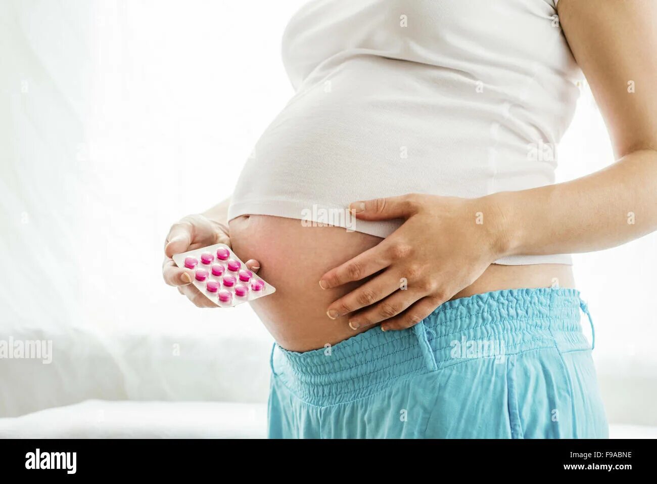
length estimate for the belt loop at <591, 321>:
46 mm
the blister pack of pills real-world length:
88 mm
